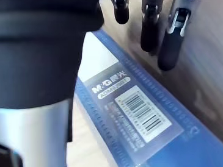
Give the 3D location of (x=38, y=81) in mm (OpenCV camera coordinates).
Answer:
(-23, -1, 61)

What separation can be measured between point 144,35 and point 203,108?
77mm

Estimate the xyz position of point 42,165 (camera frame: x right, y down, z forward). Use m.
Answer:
(-0.025, 0.029, 0.071)

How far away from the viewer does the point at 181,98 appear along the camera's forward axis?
0.500 feet

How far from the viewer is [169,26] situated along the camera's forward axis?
124 millimetres

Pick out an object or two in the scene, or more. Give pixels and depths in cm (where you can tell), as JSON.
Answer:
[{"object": "blue folder", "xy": [142, 118], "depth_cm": 11.6}, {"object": "white label", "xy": [132, 109]}]

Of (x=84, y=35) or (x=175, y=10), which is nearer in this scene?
(x=84, y=35)

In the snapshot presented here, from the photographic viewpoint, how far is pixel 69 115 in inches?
2.99

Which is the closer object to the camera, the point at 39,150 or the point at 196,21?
the point at 39,150

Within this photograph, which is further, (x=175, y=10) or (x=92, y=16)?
(x=175, y=10)

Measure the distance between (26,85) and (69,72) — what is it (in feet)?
0.046

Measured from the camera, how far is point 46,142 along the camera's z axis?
6.9 centimetres

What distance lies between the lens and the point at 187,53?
0.142m

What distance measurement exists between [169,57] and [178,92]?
33mm

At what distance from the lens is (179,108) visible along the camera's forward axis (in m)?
0.117

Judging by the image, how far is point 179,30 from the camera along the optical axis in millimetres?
122

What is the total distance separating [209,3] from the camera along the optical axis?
12.3 centimetres

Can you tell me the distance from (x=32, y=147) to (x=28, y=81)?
0.024 m
